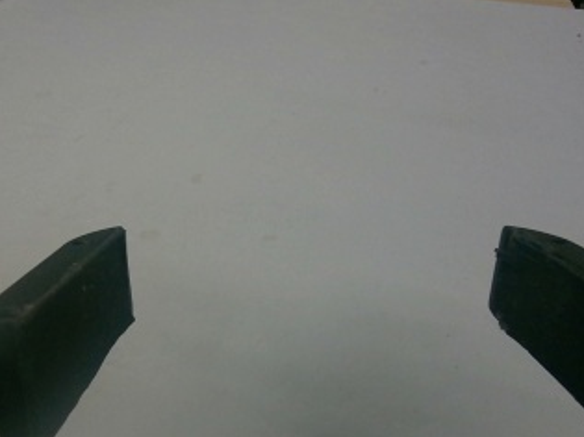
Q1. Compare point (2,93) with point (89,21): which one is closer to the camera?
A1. point (2,93)

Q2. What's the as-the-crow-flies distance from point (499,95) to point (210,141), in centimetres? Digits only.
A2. 18.9

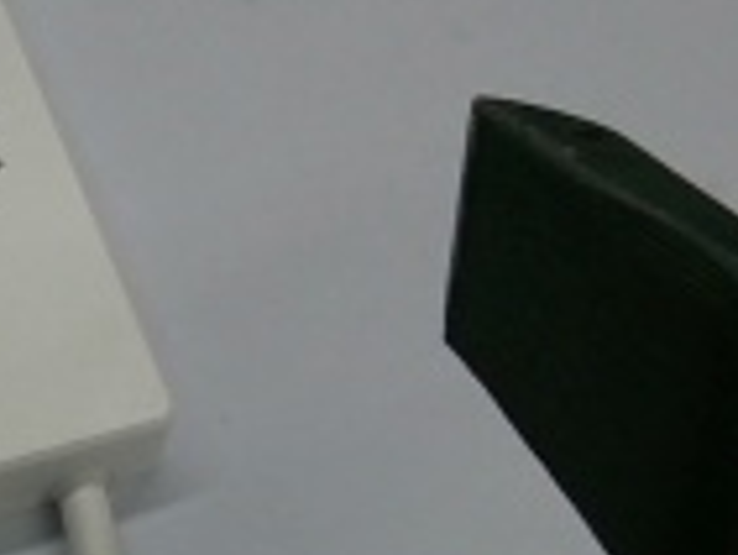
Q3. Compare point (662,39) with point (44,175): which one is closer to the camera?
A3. point (44,175)

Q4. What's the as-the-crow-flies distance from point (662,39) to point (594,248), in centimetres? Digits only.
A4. 29.8

